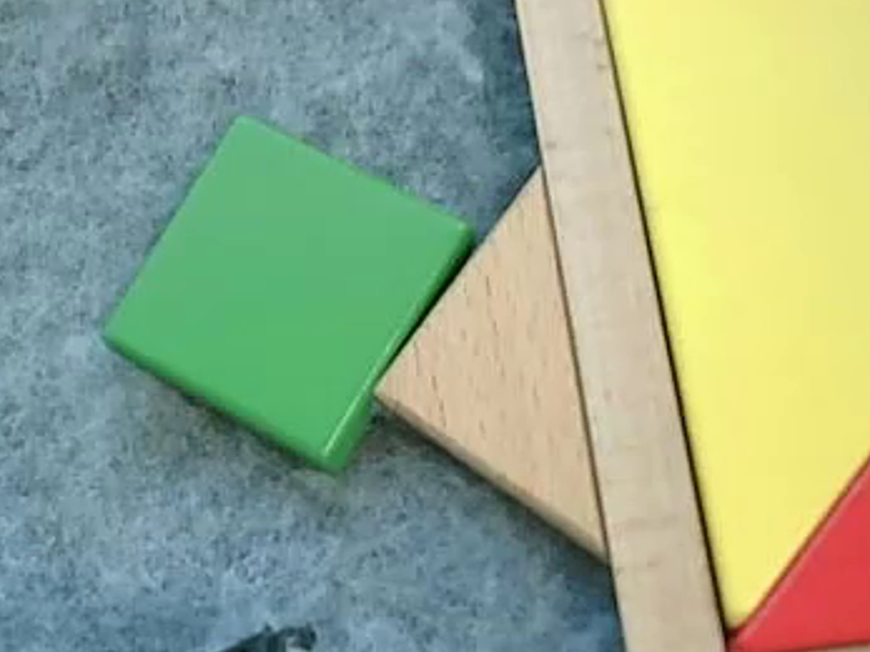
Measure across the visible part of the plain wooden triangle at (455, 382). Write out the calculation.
Real size ≈ 2.4 cm
Edge pixels: (377, 396), (572, 363)
Size in pixels = √((572 - 377)² + (396 - 363)²) = 198 px
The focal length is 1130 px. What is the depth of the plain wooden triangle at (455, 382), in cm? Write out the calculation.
Distance from the camera = focal length · real size / size in pixels = 1130 · 2.4 / 198 = 13.7 cm
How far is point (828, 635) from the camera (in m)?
0.121
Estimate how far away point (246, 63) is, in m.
0.165
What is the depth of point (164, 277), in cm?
14.9
